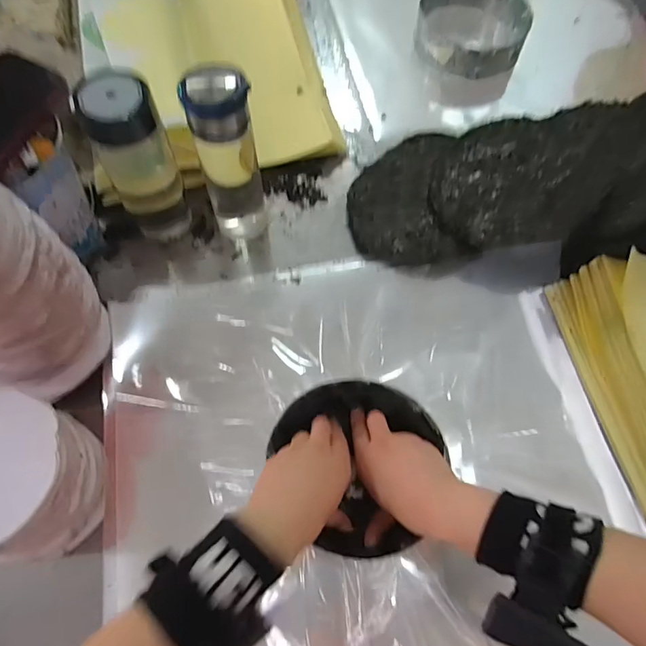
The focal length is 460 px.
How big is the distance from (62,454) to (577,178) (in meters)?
0.631

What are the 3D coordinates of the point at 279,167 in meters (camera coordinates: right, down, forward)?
(-0.062, -0.221, 0.691)

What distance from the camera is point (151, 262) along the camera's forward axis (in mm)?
622

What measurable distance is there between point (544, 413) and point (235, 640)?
410mm

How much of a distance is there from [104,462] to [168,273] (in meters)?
0.252

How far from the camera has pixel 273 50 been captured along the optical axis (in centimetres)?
76.8

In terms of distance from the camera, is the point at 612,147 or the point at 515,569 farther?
the point at 612,147

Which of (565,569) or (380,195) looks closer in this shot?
(565,569)

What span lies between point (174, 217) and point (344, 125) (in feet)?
0.975

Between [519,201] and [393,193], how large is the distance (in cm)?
15.7

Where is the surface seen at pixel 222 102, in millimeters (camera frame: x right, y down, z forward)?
(-98, -212, 474)

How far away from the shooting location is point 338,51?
0.804 m

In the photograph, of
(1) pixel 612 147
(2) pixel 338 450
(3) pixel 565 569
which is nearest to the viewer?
(3) pixel 565 569

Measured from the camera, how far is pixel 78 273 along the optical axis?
0.498 metres

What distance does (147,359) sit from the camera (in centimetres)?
52.7

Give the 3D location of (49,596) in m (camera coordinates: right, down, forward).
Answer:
(-0.272, 0.273, 0.437)

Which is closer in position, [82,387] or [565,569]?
[565,569]

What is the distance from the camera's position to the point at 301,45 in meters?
0.785

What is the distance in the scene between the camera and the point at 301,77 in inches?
29.78

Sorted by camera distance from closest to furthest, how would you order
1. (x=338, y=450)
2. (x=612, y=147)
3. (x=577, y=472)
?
(x=338, y=450) → (x=577, y=472) → (x=612, y=147)

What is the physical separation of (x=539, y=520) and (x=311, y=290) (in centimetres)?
36.5

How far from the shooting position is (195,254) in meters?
0.629

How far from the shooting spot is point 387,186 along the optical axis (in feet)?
2.088
